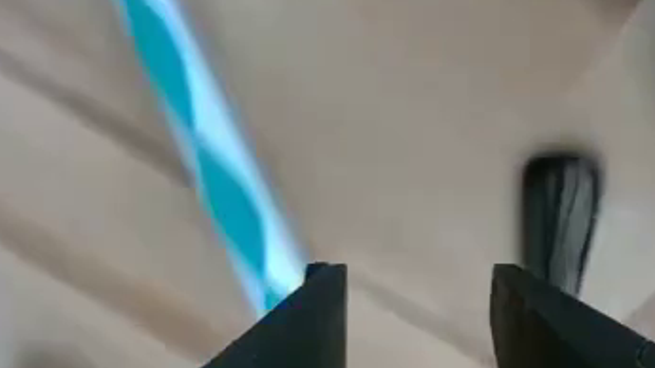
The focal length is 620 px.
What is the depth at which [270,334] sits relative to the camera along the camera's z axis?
0.08 m

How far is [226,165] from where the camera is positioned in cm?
12.8

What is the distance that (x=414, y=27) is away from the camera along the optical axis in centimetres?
12.3

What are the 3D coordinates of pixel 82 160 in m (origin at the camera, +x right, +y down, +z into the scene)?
(-0.057, -0.005, 0.150)

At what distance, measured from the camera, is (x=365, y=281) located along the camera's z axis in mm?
146

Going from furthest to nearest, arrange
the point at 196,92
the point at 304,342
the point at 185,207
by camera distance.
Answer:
1. the point at 185,207
2. the point at 196,92
3. the point at 304,342

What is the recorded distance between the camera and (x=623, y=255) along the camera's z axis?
0.427 ft

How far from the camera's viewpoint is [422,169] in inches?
5.23

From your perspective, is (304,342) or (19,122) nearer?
(304,342)

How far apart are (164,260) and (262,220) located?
0.121 feet

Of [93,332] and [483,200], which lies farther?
[93,332]

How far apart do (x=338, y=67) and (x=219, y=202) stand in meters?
0.04

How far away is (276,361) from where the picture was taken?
0.232 ft

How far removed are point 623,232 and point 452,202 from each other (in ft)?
0.12

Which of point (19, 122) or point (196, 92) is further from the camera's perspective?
point (19, 122)

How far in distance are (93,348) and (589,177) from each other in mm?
133

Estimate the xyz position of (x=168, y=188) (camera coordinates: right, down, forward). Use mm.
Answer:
(-37, 1, 148)

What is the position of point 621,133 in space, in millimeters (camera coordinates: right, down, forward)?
(60, -10, 121)

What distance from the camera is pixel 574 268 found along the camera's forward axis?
0.13 metres

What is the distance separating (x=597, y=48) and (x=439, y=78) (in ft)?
0.10

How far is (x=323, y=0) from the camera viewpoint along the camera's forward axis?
0.409 ft

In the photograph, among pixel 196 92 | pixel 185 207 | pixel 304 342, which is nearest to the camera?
pixel 304 342

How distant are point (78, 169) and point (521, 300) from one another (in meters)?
0.11
